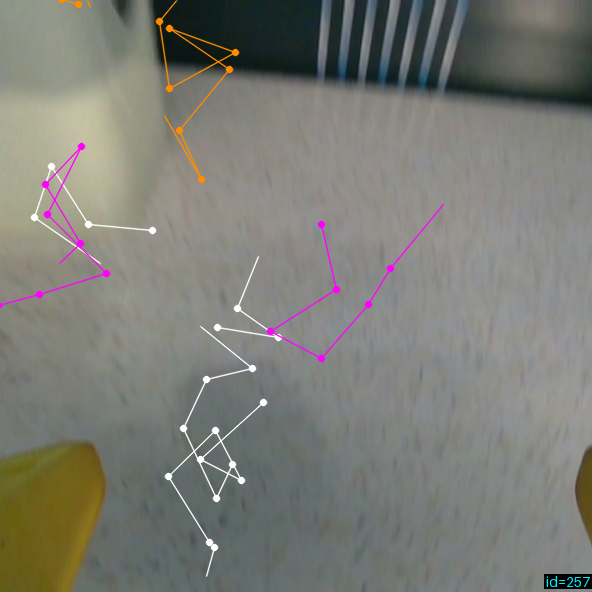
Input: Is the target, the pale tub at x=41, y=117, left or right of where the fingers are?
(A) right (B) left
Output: (B)
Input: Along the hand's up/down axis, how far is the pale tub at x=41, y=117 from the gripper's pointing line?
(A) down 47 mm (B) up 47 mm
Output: (B)
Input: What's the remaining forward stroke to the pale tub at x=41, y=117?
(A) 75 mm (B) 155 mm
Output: (B)
